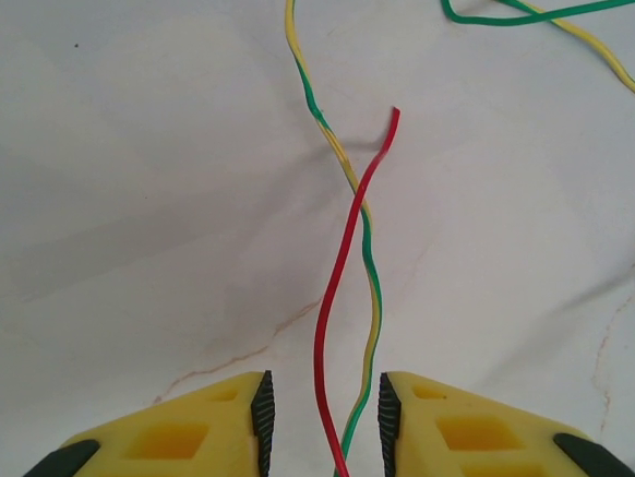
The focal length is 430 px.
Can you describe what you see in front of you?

A red wire crosses a twisted green and yellow pair on a pale, veined surface, with more green and yellow wire at the top right and my yellow gripper jaws at the bottom.

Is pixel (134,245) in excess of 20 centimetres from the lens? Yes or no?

No

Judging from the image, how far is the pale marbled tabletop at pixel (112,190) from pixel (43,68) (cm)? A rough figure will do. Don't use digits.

Five centimetres

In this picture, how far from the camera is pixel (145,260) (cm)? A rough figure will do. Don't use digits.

Fourteen centimetres

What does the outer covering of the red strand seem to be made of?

Plastic, by the look of it

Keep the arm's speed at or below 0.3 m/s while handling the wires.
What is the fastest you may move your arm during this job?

I may move my arm at up to 0.3 m/s.

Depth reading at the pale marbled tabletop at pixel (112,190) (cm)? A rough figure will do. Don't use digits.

Fifteen centimetres

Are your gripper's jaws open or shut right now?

Open

